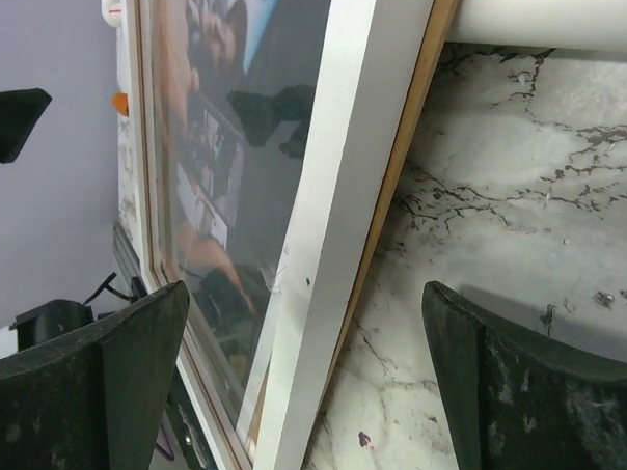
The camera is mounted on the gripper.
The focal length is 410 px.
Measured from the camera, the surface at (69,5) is 24.4 in away.
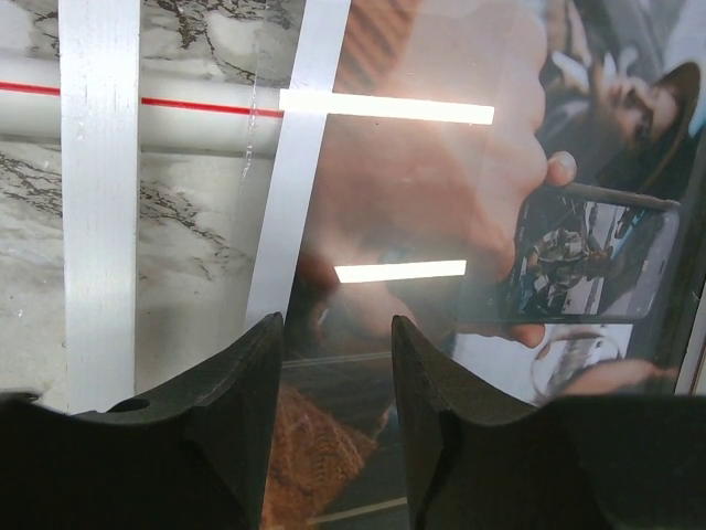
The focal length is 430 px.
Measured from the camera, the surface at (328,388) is 7.4 in away.
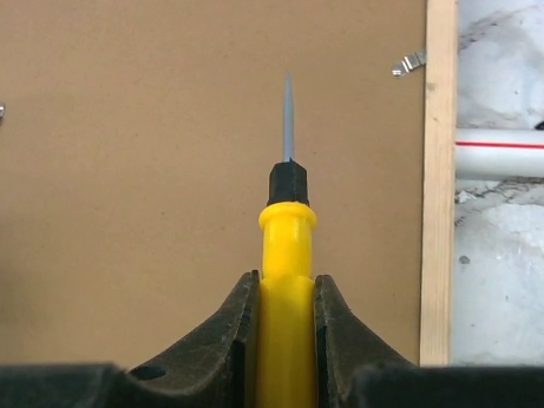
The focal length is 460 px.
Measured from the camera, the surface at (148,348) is 11.4 in away.
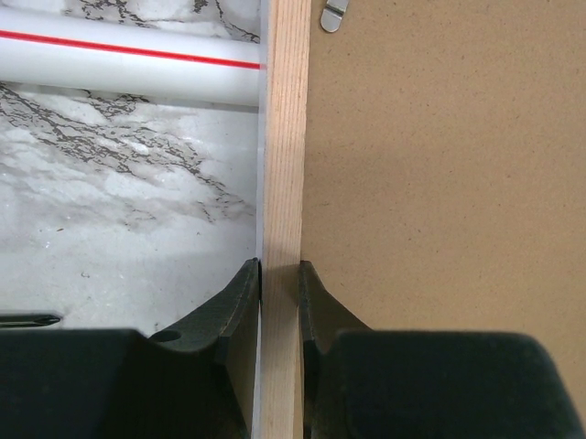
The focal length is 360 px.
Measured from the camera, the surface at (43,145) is 5.9 in away.
